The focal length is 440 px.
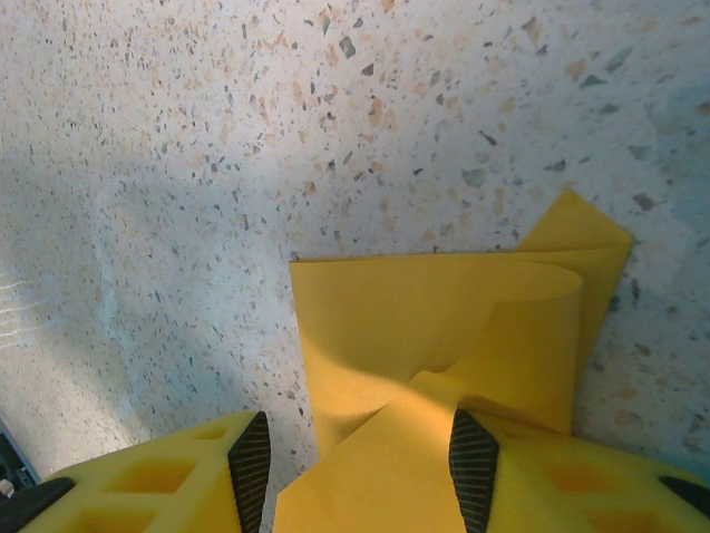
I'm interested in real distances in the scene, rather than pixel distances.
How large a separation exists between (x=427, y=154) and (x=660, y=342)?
0.168ft

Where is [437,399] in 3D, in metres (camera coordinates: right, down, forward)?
(0.018, 0.028, 0.092)

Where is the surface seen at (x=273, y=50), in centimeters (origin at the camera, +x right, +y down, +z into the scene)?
(-2.0, -5.3, 10.7)

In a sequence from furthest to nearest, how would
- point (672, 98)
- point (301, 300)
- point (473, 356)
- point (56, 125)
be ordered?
point (56, 125)
point (301, 300)
point (473, 356)
point (672, 98)

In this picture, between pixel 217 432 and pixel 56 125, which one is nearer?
pixel 217 432

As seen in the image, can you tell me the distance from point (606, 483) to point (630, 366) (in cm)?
1.9

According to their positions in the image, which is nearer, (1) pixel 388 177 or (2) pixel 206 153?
(1) pixel 388 177

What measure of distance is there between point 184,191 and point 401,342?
9.3cm

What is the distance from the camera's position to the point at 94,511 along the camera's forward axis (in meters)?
0.06

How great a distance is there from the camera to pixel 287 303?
122 mm

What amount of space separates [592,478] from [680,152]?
5.1cm

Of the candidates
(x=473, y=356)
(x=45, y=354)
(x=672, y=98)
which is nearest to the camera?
(x=672, y=98)

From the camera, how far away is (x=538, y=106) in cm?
7.2

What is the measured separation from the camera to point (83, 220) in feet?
0.68

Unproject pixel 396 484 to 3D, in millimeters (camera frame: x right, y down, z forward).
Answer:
(10, 53, 105)

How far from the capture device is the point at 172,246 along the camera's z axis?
15.7 centimetres

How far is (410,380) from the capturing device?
9.7cm

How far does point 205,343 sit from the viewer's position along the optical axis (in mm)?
155

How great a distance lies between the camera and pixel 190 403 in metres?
0.17

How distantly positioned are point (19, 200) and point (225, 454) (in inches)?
10.98

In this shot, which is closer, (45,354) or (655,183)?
(655,183)

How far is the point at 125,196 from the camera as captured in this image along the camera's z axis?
17.3 centimetres

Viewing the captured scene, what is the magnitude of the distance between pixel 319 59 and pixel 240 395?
0.11m
